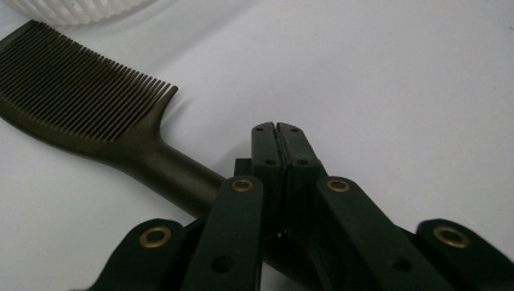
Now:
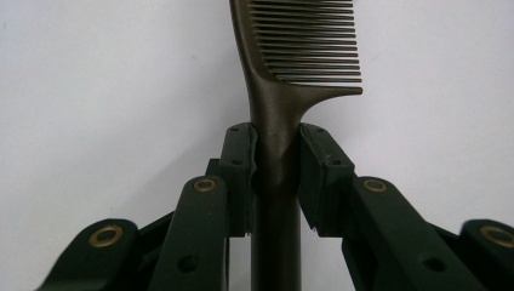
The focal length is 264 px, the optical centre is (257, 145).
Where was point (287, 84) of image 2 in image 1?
moved
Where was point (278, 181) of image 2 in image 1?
moved
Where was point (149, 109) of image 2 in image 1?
out of view
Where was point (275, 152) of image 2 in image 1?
moved
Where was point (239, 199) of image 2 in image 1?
on the gripper
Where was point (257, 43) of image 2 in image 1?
moved
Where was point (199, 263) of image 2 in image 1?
on the gripper
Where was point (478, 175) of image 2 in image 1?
out of view
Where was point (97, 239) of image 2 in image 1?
on the gripper
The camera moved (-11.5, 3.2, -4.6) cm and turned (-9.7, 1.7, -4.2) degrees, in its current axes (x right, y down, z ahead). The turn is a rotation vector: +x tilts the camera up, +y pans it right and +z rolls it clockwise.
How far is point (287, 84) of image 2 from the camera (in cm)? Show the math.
Match in image 1: it moved, so can't triangulate
Depth ≈ 9.1 cm
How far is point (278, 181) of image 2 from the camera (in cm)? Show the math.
Match in image 1: it moved, so can't triangulate
Depth ≈ 9.2 cm
